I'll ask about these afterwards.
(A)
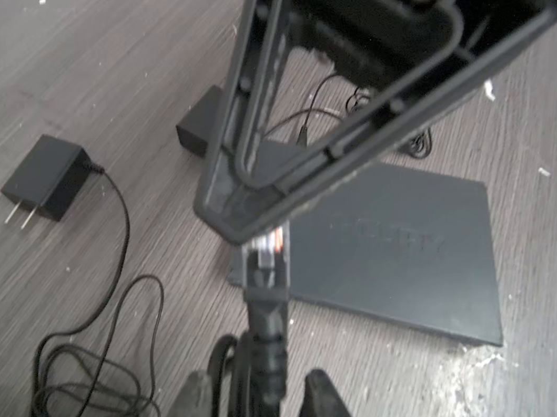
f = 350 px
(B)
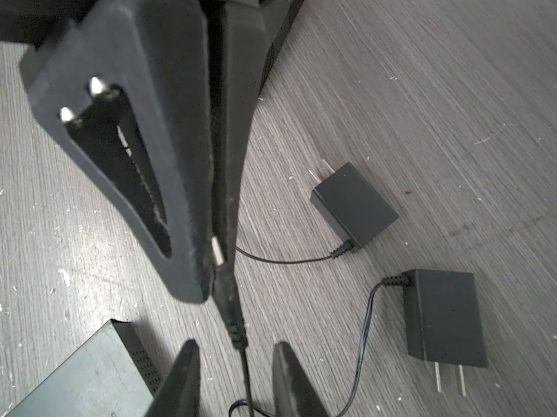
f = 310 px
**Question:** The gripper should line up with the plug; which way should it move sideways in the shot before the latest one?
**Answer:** left

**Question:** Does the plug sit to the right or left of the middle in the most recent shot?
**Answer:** right

